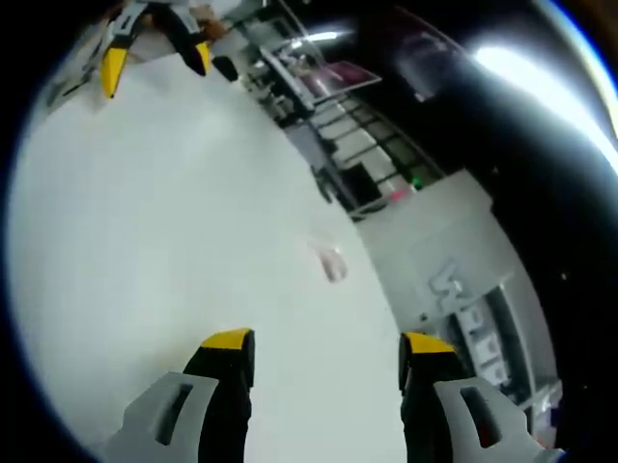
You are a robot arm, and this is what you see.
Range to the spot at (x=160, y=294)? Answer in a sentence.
The distance between the lens and the spot at (x=160, y=294) is 9.8 centimeters.
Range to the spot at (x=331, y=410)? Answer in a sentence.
The distance between the lens and the spot at (x=331, y=410) is 18.0 centimeters.
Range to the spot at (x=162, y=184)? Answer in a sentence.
The distance between the lens and the spot at (x=162, y=184) is 13.1 centimeters.
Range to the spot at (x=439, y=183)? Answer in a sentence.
The distance between the lens and the spot at (x=439, y=183) is 261.9 centimeters.
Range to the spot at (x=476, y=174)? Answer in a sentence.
The distance between the lens and the spot at (x=476, y=174) is 240.5 centimeters.
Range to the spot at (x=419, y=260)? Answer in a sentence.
The distance between the lens and the spot at (x=419, y=260) is 249.3 centimeters.
